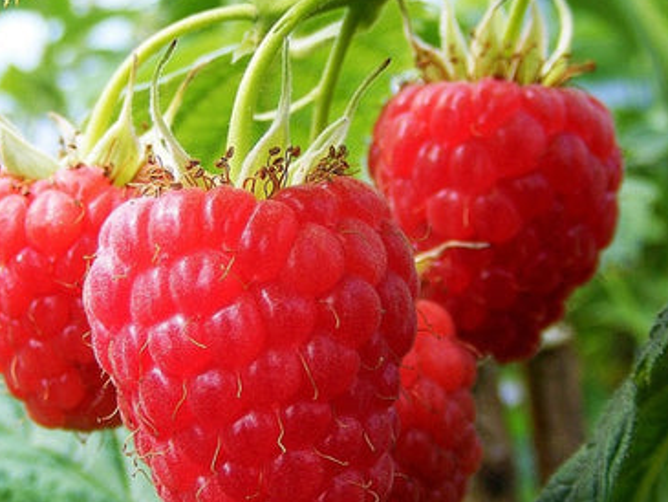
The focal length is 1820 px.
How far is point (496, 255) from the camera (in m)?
0.135
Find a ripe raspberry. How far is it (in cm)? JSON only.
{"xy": [257, 361], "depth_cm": 11.3}
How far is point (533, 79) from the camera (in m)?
0.141
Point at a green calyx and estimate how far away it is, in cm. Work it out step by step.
Location: (504, 43)
Edge pixels: (414, 54), (571, 33)
Apparent size = sqrt((571 - 414)^2 + (54 - 33)^2) = 158 px
Real size: about 1.2 cm
Distance = focal length * real size / apparent size = 1820 * 1.2 / 158 = 13.8 cm
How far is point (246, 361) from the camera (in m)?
0.113
